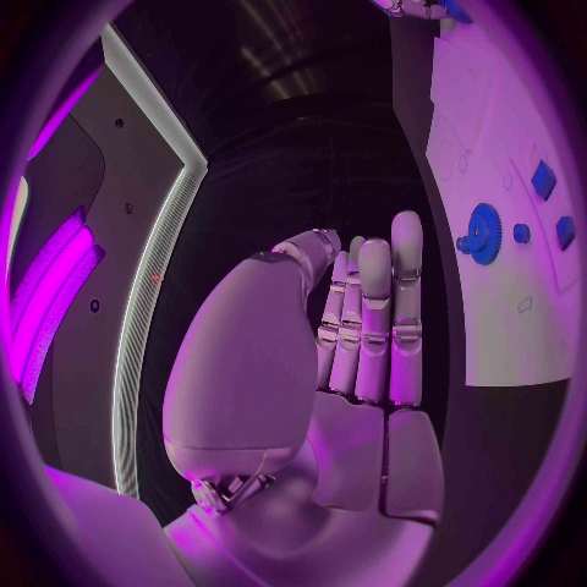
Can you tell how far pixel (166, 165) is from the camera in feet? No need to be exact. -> 4 feet
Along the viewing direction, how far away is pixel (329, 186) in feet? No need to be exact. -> 3 feet
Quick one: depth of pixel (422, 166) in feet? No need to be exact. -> 1 foot
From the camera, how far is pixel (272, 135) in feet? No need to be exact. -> 4 feet
